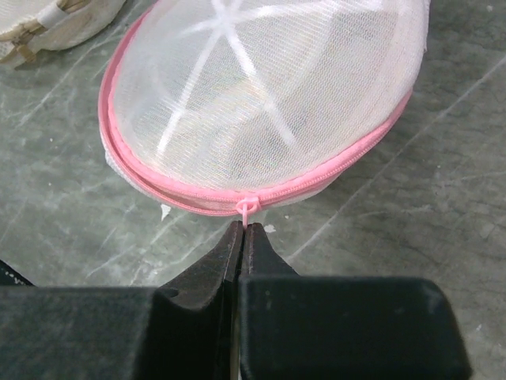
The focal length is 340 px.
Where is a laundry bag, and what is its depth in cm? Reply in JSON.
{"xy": [258, 87], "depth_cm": 14.0}
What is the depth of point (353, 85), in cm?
13.8
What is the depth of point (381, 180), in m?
0.239
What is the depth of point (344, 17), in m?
0.136
